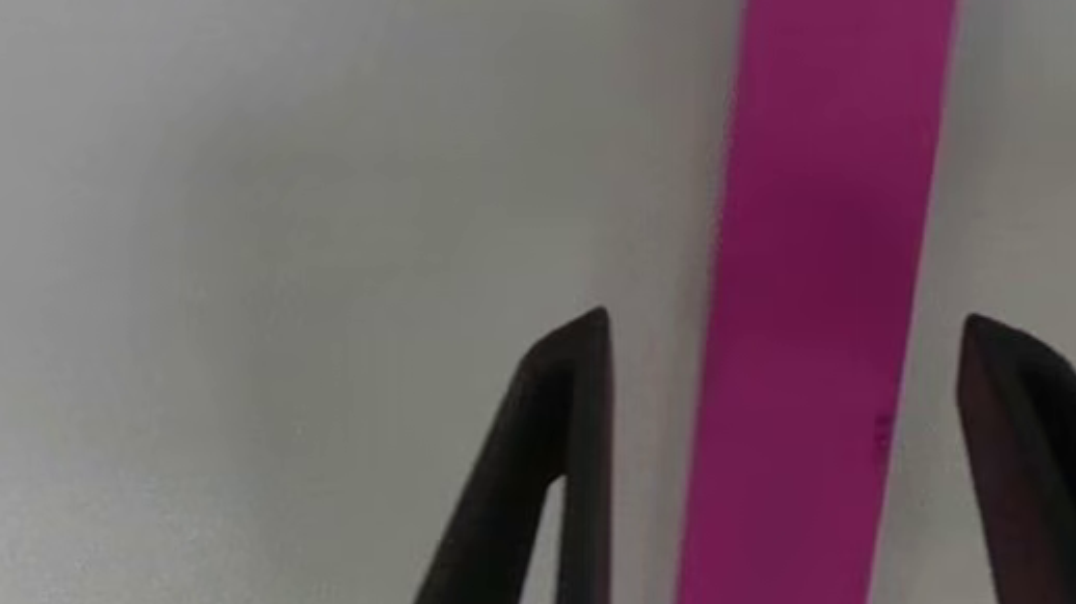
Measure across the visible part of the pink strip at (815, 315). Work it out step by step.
Real size ≈ 2.0 cm
Opposite edges: (713, 302), (907, 328)
Apparent size = √((907 − 713)² + (328 − 302)²) = 196 px
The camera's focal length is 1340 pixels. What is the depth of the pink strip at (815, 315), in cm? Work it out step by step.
Distance = focal length × real size / apparent size = 1340 × 2.0 / 196 = 13.7 cm
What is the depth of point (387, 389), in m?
0.145
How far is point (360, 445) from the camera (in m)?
0.146
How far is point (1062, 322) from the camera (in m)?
0.147
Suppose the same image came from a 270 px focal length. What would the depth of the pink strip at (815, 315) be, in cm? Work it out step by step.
Distance = focal length × real size / apparent size = 270 × 2.0 / 196 = 2.8 cm
